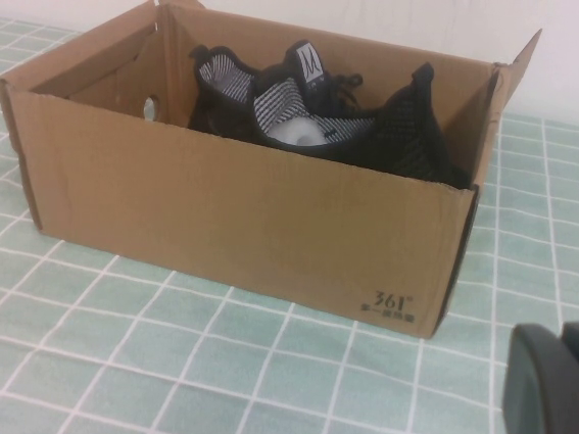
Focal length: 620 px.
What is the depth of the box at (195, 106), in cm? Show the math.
Real span ≈ 30.2 cm
Opposite edges: (28, 61), (481, 185)
Span in pixels = √((481 - 28)² + (185 - 61)²) = 470 px
Distance = focal length · real span / span in pixels = 620 · 30.2 / 470 = 39.8 cm
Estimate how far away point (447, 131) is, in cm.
54.1
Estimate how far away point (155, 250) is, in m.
0.44
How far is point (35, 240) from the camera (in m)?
0.47
